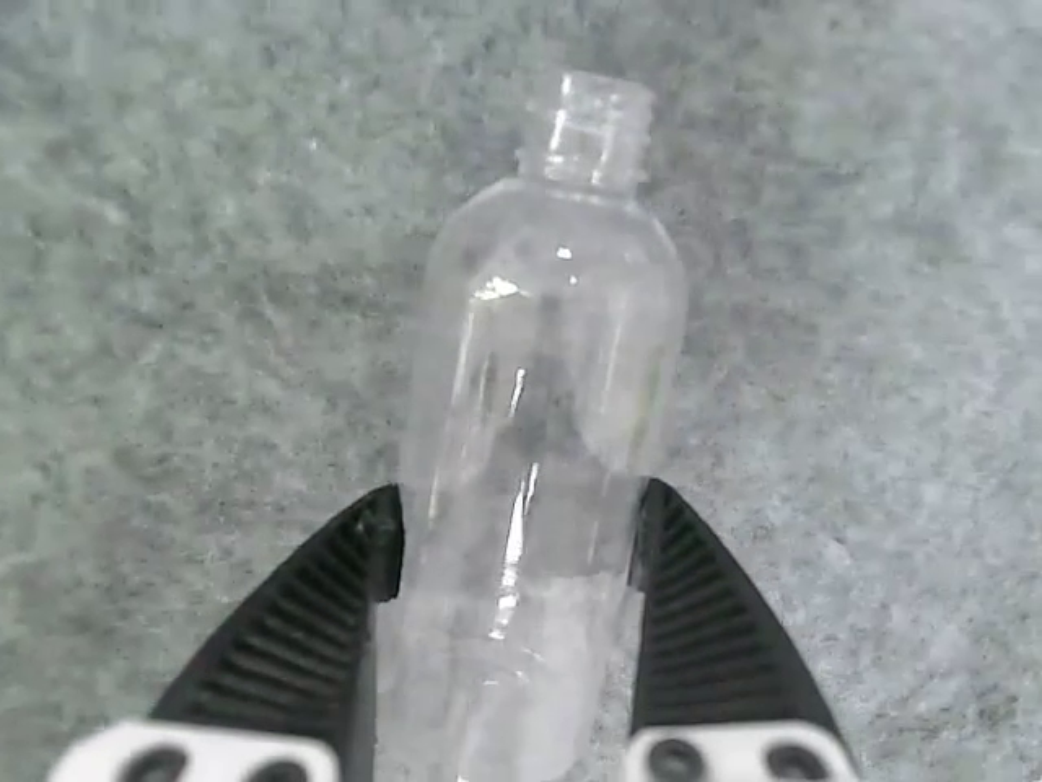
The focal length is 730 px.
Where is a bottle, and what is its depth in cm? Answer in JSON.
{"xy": [556, 294], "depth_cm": 13.1}
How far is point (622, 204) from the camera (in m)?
0.13
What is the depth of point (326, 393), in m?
0.14
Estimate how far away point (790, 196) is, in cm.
15.2
